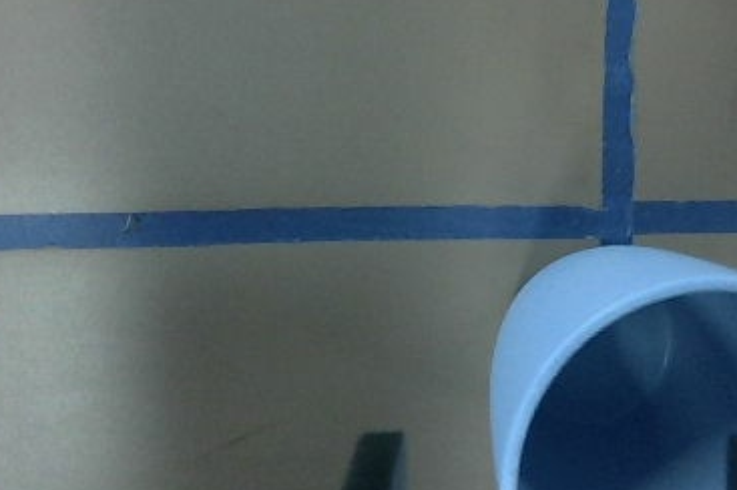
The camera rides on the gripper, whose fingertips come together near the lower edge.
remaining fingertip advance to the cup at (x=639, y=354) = 11.4 centimetres
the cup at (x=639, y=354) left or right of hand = right
